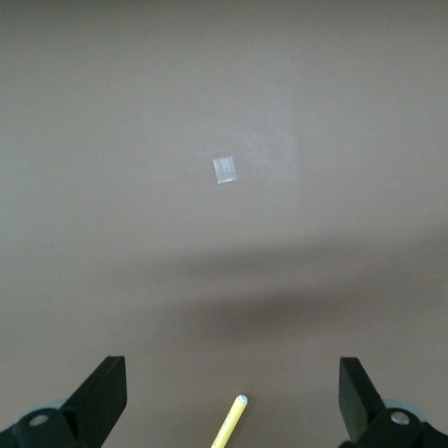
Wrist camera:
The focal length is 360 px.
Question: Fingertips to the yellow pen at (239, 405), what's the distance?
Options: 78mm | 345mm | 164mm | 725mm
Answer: 345mm

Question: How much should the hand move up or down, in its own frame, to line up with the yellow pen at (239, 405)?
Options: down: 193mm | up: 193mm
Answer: down: 193mm

